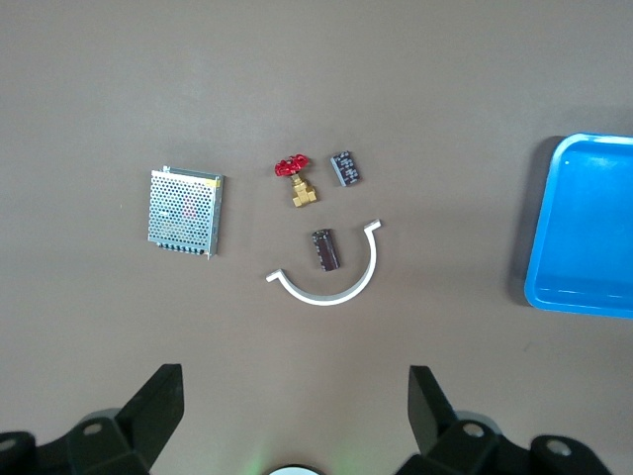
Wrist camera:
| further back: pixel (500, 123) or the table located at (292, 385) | The table located at (292, 385) |
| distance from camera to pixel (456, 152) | 57.5 cm |
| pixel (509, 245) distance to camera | 59.9 cm |
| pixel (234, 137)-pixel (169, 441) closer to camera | Pixel (234, 137) |
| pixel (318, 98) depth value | 57.0 cm |
